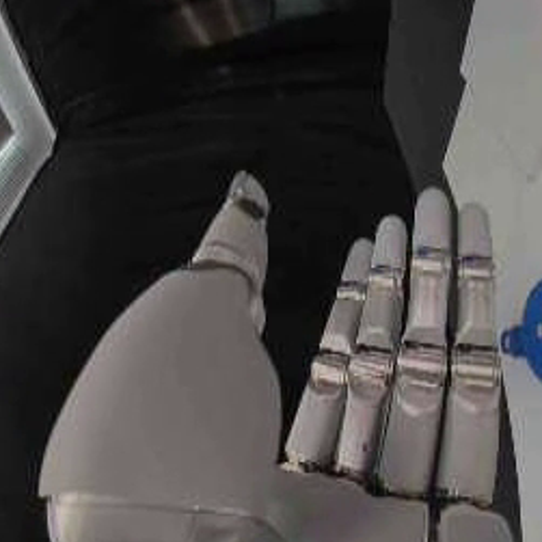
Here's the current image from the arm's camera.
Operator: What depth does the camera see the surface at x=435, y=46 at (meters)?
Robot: around 0.328 m
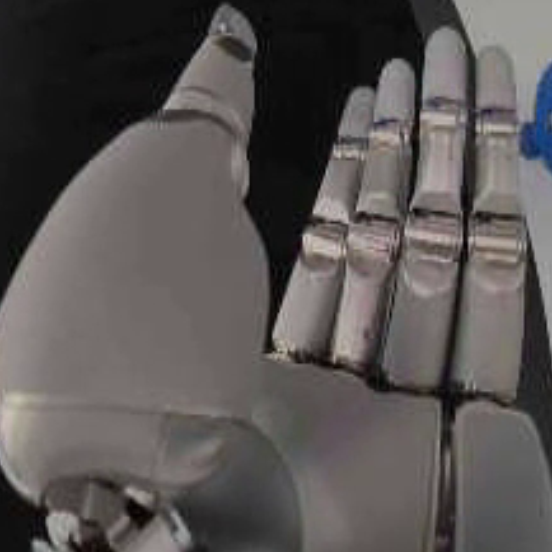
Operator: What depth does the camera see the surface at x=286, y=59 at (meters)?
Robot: around 0.755 m
